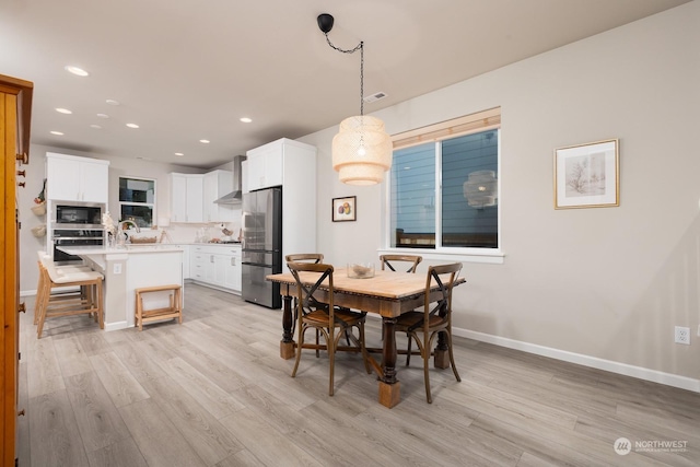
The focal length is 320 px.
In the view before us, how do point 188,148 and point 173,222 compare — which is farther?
point 173,222

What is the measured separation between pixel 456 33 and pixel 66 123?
5.34 metres

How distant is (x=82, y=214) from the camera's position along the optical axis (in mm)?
5785

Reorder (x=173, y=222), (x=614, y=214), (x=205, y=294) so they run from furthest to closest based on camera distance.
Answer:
(x=173, y=222) > (x=205, y=294) > (x=614, y=214)

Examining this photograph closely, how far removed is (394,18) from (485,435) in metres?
2.86

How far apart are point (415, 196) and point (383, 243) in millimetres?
740

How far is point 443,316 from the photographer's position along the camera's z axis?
254cm

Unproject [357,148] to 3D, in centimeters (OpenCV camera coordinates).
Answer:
(5, -65, 242)

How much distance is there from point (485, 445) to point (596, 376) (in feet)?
4.74

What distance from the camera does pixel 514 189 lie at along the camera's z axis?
3.08m

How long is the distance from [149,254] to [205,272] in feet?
9.13

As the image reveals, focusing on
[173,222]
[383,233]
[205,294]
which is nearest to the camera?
[383,233]

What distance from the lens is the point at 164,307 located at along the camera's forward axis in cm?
403

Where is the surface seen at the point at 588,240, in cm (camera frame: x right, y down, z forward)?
(201, 6, 266)

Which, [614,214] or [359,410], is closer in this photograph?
[359,410]

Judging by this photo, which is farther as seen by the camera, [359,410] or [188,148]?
[188,148]

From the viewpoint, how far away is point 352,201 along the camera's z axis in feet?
14.7

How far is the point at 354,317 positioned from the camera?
2443 millimetres

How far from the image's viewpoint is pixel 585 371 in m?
2.57

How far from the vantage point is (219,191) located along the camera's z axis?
22.7 feet

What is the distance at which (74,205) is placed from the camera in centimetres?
575

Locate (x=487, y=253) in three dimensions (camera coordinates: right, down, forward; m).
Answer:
(1.40, 0.20, 3.24)

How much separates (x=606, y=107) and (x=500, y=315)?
2.02 meters
